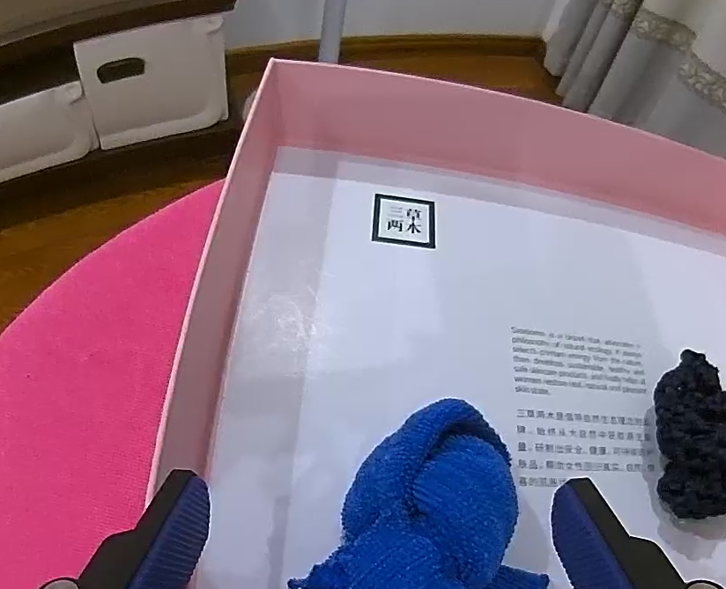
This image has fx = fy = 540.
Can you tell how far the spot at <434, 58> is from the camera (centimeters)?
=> Somewhere near 140 centimeters.
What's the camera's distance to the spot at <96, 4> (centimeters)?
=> Estimated at 72 centimeters.
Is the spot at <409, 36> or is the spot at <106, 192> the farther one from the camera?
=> That's the spot at <409, 36>.
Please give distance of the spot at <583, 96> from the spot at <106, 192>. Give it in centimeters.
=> That's roughly 122 centimeters.
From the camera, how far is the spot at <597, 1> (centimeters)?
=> 122 centimeters.
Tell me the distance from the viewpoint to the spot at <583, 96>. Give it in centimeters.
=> The camera is 134 centimeters from the spot at <583, 96>.
